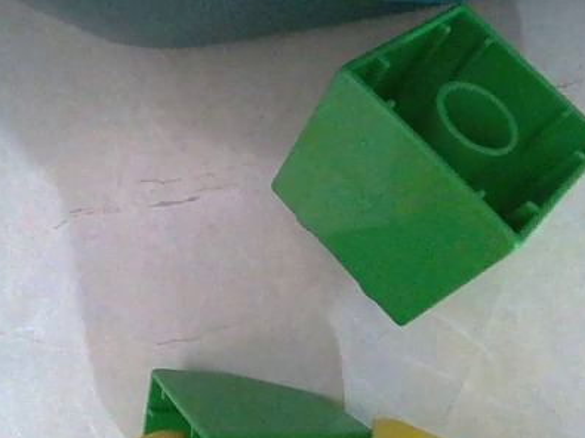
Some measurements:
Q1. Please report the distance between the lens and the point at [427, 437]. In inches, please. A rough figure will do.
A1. 3

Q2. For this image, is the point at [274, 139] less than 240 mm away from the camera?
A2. Yes

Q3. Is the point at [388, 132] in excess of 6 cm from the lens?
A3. Yes

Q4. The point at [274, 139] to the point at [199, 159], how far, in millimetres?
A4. 15

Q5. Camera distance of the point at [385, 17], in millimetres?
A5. 104

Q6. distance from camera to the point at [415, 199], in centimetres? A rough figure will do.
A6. 8

